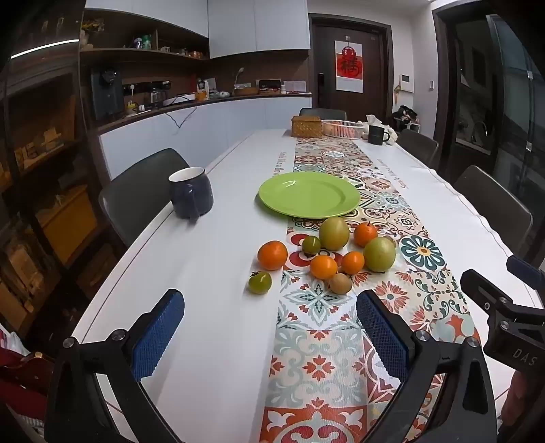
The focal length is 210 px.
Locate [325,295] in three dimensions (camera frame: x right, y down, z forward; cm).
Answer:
(7.0, 8.2, 25.2)

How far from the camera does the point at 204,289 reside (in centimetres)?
27.0

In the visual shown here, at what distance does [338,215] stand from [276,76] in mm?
2249

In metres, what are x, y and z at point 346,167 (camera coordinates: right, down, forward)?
(0.249, -0.208, 0.627)

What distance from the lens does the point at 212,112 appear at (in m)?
1.61

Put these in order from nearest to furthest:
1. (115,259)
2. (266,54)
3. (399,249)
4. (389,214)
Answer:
1. (399,249)
2. (389,214)
3. (115,259)
4. (266,54)

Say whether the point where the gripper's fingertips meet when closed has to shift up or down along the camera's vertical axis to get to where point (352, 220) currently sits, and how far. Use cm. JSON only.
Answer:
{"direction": "up", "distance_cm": 5.7}

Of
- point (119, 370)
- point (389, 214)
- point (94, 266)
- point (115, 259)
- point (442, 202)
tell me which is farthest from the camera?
point (115, 259)

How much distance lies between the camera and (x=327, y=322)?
222mm

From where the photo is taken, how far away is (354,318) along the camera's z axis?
8.69 inches

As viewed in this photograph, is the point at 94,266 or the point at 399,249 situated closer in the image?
the point at 399,249

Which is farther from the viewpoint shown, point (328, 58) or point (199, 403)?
point (328, 58)

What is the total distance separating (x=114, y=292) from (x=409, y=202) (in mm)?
644

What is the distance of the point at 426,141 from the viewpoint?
0.74m

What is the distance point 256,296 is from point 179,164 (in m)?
0.54

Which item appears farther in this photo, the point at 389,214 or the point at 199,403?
the point at 389,214

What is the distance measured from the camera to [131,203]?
0.42 meters

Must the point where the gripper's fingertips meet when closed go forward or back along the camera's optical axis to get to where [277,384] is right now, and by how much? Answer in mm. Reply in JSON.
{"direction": "forward", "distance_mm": 36}

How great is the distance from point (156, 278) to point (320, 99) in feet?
8.46

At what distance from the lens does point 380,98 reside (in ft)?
6.32

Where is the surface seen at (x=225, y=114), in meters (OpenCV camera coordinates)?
(-0.461, -1.212, 1.897)

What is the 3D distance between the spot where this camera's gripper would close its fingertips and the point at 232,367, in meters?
0.12

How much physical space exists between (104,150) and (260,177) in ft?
2.44

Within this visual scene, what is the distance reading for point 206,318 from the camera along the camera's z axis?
233mm

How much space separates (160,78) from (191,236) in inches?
75.36

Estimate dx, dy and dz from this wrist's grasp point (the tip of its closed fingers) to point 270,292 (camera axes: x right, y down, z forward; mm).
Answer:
(0, 44, 132)

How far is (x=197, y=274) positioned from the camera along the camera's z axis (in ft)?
0.96
